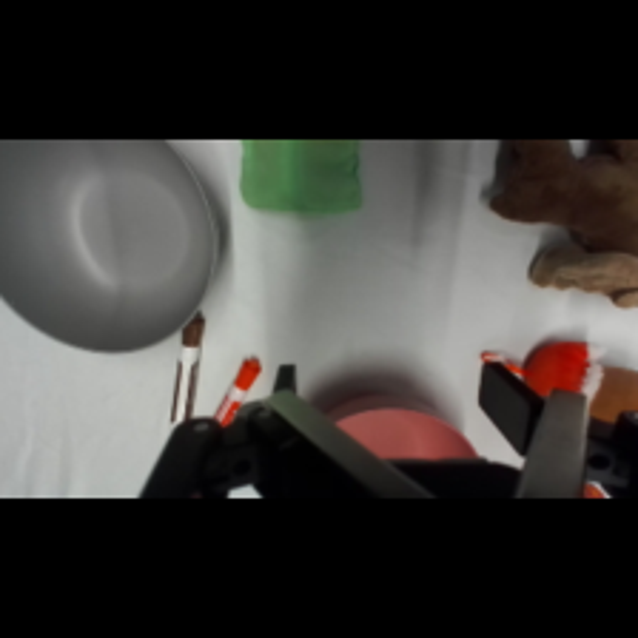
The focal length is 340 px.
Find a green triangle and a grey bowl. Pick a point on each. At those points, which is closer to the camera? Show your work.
Green triangle: at (300, 175), depth ≈ 24.5 cm
Grey bowl: at (101, 243), depth ≈ 30.1 cm
Compare the depths: 24.5 < 30.1
Answer: green triangle
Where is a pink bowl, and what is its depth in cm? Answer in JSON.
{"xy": [391, 425], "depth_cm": 35.0}
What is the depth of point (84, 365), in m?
0.338
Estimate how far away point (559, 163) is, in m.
0.235
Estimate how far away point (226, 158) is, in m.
0.282
